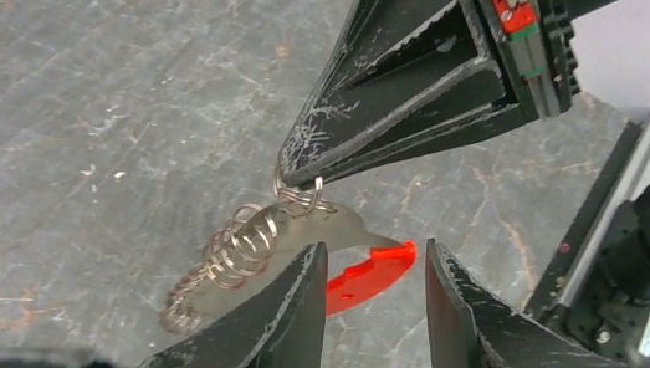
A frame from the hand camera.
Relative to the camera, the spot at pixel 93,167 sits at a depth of 0.484 meters.
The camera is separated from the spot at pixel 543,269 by 0.508 meters.
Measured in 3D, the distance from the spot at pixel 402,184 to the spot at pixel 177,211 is 0.213 meters.
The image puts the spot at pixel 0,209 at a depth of 0.447 meters.
